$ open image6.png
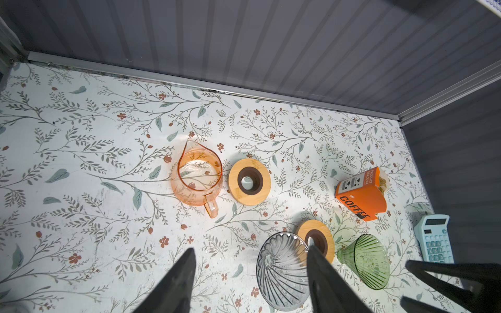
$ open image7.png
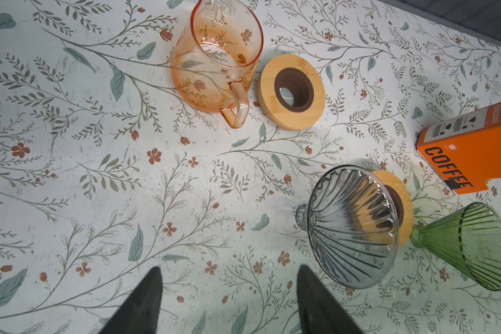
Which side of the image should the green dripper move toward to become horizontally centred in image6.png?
Left
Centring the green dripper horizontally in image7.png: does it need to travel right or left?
Left
